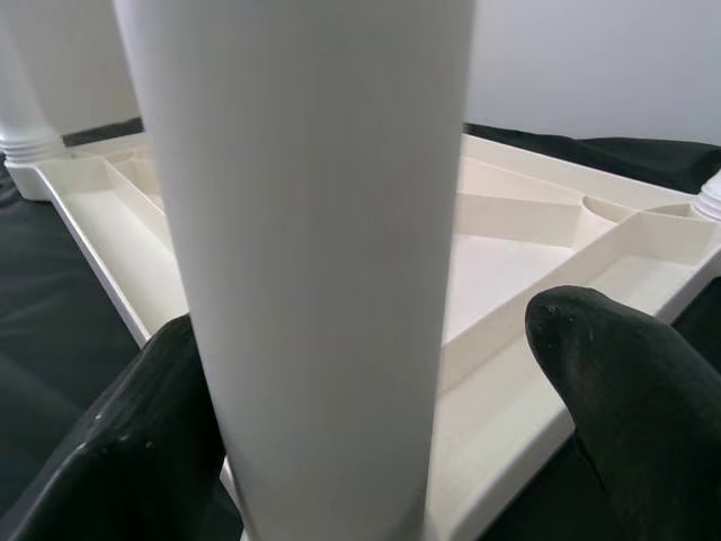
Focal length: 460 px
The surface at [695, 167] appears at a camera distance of 376 millimeters.
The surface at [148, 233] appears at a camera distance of 301 millimeters.
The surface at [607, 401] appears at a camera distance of 71 millimeters.
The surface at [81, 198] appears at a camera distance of 357 millimeters.
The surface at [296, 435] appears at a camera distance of 62 millimeters.
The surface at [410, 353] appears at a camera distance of 63 millimeters.
